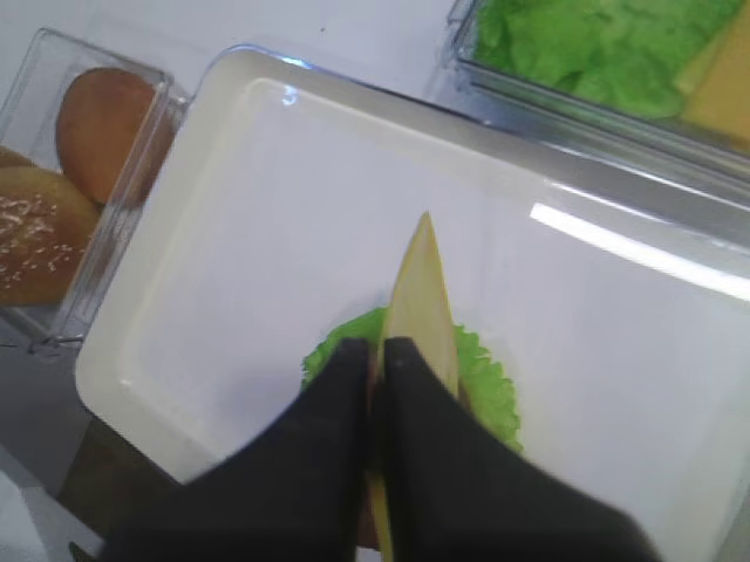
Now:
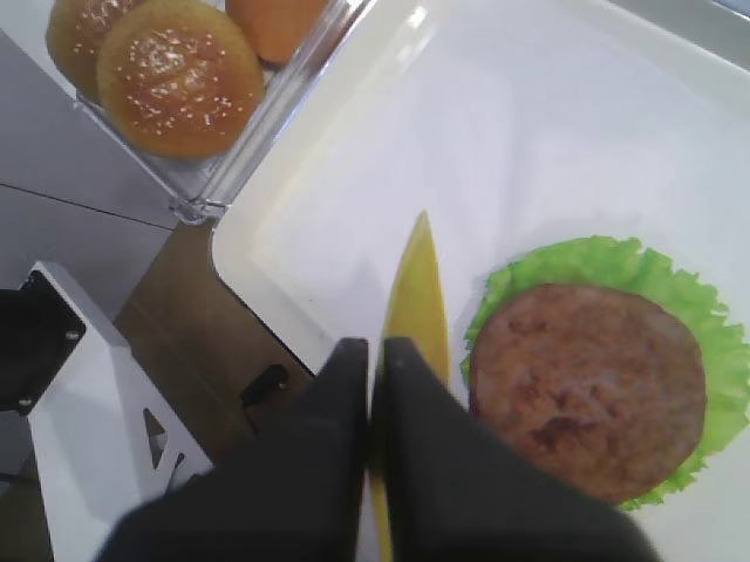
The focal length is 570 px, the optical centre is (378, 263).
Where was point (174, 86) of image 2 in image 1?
[14, 244]
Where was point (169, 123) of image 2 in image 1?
[16, 276]
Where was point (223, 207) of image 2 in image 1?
[78, 340]
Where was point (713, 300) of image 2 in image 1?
[476, 341]
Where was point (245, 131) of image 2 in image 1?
[80, 272]
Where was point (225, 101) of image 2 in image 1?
[65, 247]
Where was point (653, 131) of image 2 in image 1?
[416, 206]
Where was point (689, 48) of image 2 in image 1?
[430, 134]
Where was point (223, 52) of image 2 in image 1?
[54, 206]
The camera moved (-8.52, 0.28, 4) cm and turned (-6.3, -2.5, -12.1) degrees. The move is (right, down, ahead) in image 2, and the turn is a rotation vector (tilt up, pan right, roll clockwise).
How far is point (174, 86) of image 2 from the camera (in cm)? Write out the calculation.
Same point in image 1: (14, 244)
Lens distortion: small
Corrected for the turn = (14, 244) rotated by (6.3, 2.5, 12.1) degrees = (61, 110)
Disparity in x = 61 - 174 = -113 px
Pixels from centre = 61 - 378 = -317 px
Depth = (focal length * move right - pixels from centre * move ahead) / disparity = (570 * (-8.52) - (-317) * 4) / (-113) = (-4856.4 - (-1268)) / (-113) = -3588.4 / (-113) = 31.8 cm
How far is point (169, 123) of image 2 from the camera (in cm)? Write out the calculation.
Same point in image 1: (16, 276)
Lens distortion: small
Corrected for the turn = (16, 276) rotated by (6.3, 2.5, 12.1) degrees = (58, 142)
Disparity in x = 58 - 169 = -111 px
Pixels from centre = 58 - 378 = -320 px
Depth = (focal length * move right - pixels from centre * move ahead) / disparity = (570 * (-8.52) - (-320) * 4) / (-111) = (-4856.4 - (-1280)) / (-111) = -3576.4 / (-111) = 32.2 cm
